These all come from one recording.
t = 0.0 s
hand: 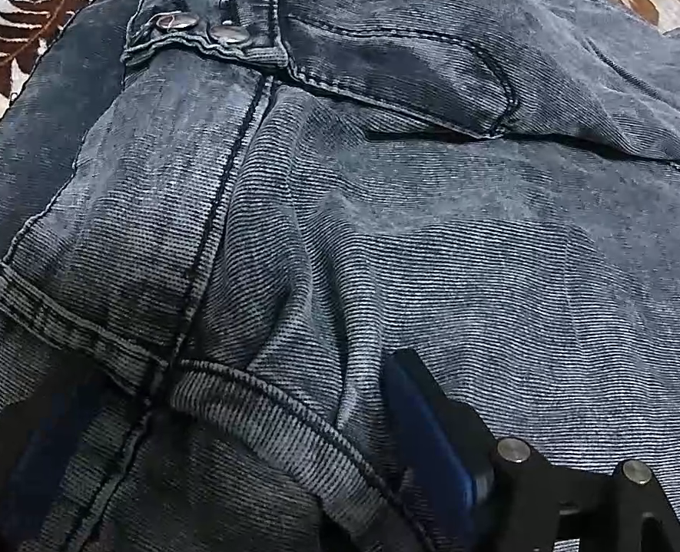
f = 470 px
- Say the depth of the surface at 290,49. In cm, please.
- Around 16.2 centimeters.
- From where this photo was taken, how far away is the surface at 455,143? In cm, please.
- Around 17.2 centimeters.
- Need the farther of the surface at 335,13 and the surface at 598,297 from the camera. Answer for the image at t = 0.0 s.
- The surface at 335,13.
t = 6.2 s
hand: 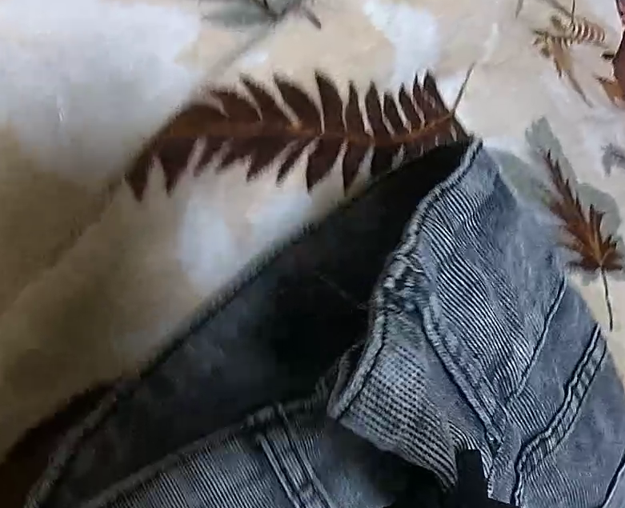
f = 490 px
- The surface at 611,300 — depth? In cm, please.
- Around 29.8 centimeters.
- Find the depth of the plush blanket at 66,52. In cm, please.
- Around 15.3 centimeters.
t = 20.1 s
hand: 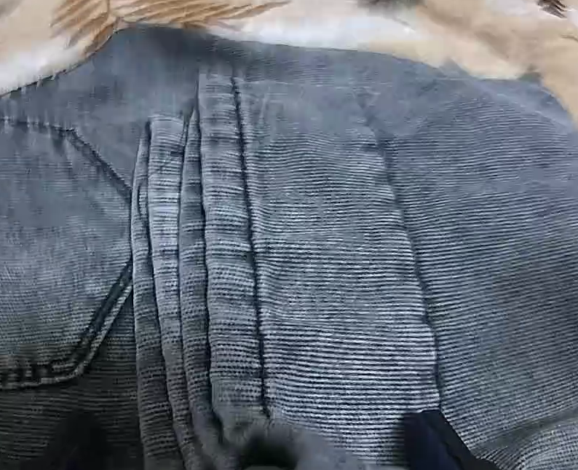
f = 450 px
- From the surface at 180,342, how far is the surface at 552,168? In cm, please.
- Around 17.7 centimeters.
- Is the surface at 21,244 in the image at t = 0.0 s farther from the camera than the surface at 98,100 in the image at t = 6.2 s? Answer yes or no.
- No.
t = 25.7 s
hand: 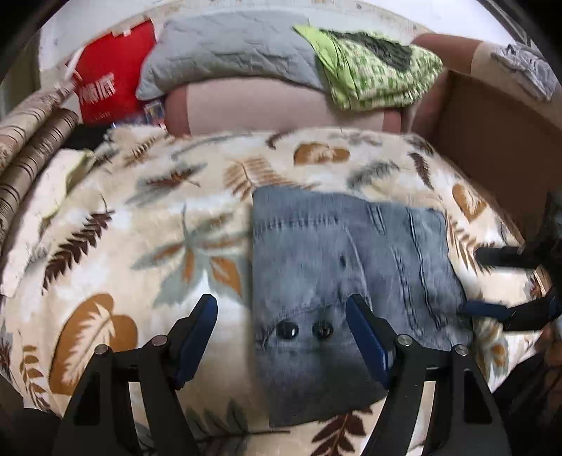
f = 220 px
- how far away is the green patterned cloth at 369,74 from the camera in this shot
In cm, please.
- Around 42.6 centimeters.
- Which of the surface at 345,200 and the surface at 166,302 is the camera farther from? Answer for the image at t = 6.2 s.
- The surface at 345,200.
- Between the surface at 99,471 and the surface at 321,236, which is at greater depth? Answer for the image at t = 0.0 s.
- The surface at 321,236.
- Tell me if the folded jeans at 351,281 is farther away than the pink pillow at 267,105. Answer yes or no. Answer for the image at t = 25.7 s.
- No.
